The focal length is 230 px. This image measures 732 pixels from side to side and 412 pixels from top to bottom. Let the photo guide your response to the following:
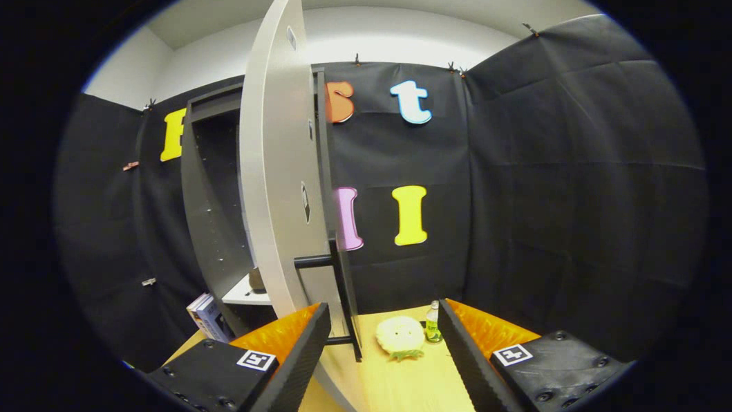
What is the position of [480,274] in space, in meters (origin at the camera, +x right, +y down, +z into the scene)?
(0.615, 0.427, 1.072)

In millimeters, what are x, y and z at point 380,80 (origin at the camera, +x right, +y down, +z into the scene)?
(60, -740, 998)

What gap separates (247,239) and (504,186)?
1.108m

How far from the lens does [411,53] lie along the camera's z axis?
1.014 metres

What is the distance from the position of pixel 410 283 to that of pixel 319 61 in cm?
145.7

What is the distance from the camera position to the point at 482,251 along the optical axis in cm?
105.7

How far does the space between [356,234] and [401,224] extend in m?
0.226

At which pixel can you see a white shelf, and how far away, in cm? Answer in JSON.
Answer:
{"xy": [244, 294], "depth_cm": 52.8}

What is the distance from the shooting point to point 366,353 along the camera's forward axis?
603mm

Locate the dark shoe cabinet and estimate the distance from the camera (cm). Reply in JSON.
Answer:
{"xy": [213, 180], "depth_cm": 58.0}

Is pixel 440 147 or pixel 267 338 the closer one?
pixel 267 338

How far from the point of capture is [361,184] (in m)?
1.042

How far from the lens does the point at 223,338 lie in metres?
0.570

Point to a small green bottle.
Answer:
[433,325]

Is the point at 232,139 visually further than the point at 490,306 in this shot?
No

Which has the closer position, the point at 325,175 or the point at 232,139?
the point at 325,175

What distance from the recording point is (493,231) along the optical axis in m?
0.978

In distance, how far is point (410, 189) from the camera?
1.076 m

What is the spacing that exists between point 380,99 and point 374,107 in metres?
0.059

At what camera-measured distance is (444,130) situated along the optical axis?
41.76 inches
